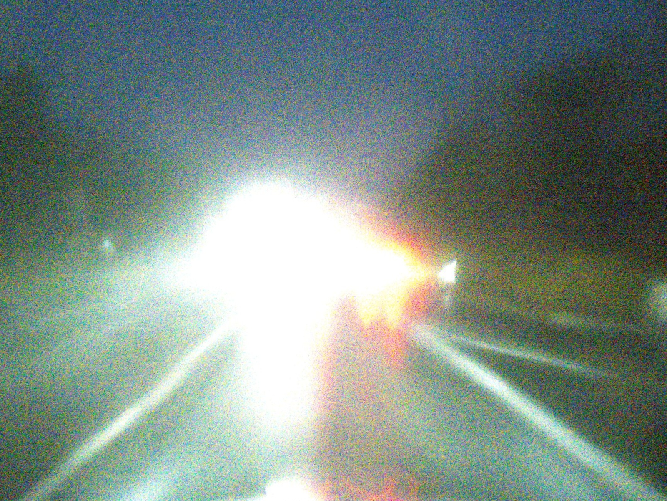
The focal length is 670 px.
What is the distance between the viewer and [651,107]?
2078cm

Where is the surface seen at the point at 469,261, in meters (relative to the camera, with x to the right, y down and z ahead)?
(6.65, 0.50, 32.79)

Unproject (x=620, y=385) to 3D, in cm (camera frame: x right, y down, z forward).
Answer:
(317, 142, 741)

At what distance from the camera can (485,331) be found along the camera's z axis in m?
12.1

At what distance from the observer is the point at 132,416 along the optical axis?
5.92 m

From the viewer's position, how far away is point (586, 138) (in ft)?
112

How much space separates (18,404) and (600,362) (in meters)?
7.13

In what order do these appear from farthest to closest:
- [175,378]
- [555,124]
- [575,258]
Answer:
[555,124] → [575,258] → [175,378]

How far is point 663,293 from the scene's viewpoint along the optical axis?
1529 cm

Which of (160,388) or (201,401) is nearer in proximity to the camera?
(201,401)

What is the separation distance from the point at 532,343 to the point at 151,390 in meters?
6.40

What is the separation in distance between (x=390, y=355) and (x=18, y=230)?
4429cm

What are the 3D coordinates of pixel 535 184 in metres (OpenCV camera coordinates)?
(10.44, -3.25, 34.59)

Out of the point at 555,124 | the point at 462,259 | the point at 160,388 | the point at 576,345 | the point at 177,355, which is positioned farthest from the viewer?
the point at 555,124

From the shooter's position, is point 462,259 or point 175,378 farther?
point 462,259

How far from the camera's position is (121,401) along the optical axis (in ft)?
20.3

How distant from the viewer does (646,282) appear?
50.8 ft

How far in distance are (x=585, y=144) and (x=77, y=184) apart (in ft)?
82.1

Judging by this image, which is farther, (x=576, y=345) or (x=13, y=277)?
(x=13, y=277)

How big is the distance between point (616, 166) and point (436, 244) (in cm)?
1096

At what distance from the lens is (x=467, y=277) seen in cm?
3268

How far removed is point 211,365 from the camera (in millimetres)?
8374

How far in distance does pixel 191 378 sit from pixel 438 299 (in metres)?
25.8
